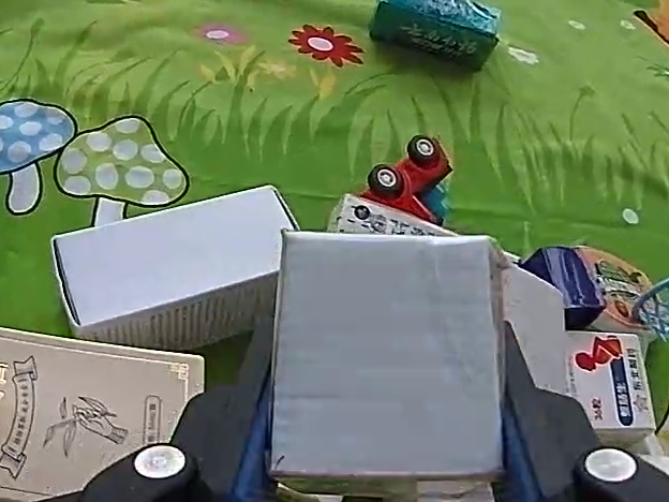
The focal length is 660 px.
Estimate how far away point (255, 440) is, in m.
0.088
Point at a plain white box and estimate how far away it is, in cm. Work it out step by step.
Pixel: (388, 344)
Edges: (273, 361), (502, 367)
Span in the image = sqrt((502 - 273)**2 + (367 - 361)**2) = 229 px
Actual span ~ 3.5 cm
Depth = focal length * actual span / span in the image = 660 * 3.5 / 229 = 10.1 cm
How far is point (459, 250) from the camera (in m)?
0.104
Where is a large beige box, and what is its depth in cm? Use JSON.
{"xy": [18, 417], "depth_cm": 15.0}
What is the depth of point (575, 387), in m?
0.217
